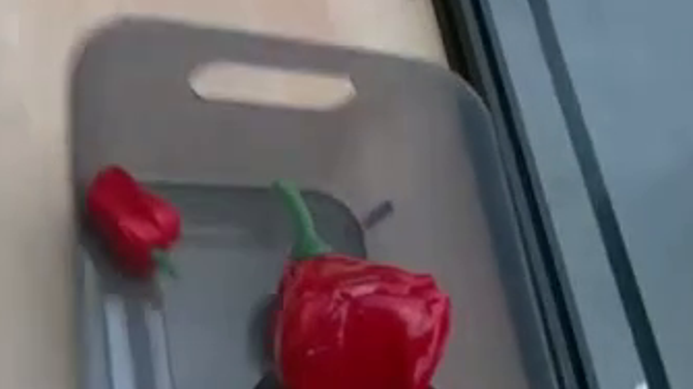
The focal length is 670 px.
how wide would u say the small red pepper at (133, 216) is
Measure in centimetres. A rough figure will do.
About 3 cm
